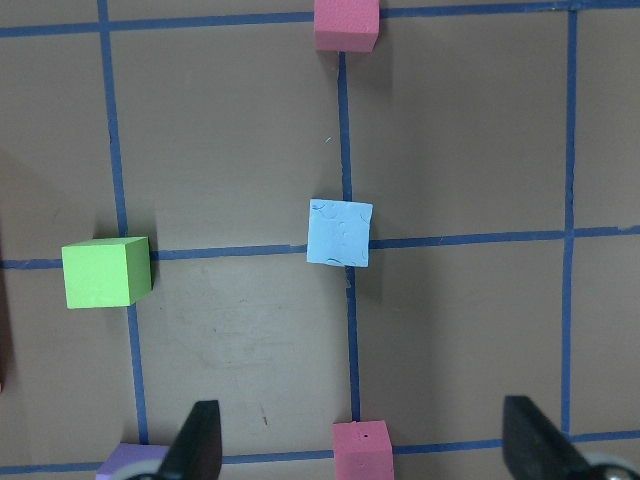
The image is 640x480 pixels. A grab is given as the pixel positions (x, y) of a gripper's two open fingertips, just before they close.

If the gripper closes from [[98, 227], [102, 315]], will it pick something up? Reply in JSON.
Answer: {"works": true}

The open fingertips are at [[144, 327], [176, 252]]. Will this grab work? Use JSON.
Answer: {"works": false, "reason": "slips"}

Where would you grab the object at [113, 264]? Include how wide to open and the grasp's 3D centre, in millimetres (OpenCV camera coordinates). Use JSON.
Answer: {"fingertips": [[95, 309], [125, 232]], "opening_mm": 85, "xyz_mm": [-212, 29, 463]}

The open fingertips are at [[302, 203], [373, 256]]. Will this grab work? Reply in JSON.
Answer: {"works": true}

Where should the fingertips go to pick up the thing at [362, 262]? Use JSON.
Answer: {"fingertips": [[298, 228], [375, 233]]}

